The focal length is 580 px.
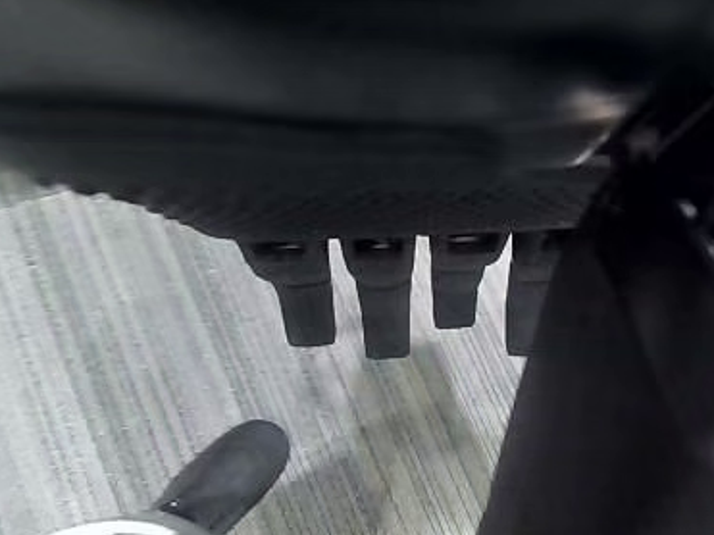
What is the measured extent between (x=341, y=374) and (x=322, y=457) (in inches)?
3.31

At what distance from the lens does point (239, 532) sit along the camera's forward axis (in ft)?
1.868

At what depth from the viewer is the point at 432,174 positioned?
0.075m

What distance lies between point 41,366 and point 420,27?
0.611 m

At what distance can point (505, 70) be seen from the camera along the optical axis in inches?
2.15

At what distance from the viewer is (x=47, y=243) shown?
0.603 meters

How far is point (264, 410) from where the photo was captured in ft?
1.912

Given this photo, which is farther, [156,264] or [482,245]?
[156,264]

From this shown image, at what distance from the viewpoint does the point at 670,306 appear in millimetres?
51

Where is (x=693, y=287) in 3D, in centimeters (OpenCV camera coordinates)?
(3.0, 0.2, 4.9)

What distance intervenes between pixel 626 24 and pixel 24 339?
0.633 m

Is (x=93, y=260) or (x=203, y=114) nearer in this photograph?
(x=203, y=114)

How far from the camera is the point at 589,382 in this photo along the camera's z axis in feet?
0.194

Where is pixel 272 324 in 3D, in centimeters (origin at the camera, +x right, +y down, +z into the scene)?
(-8.2, 5.7, 59.2)

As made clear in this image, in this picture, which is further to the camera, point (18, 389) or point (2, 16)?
point (18, 389)

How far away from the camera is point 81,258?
0.602m

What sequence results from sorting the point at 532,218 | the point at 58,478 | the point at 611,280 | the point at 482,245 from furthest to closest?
1. the point at 58,478
2. the point at 482,245
3. the point at 532,218
4. the point at 611,280

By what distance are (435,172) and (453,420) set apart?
1.870 feet

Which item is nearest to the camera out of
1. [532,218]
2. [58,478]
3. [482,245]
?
[532,218]

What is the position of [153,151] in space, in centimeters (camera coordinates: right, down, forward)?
(-2.3, -1.3, 7.2)

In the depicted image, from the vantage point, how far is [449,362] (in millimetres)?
620

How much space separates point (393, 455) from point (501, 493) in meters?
0.537

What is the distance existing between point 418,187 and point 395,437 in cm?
55.1
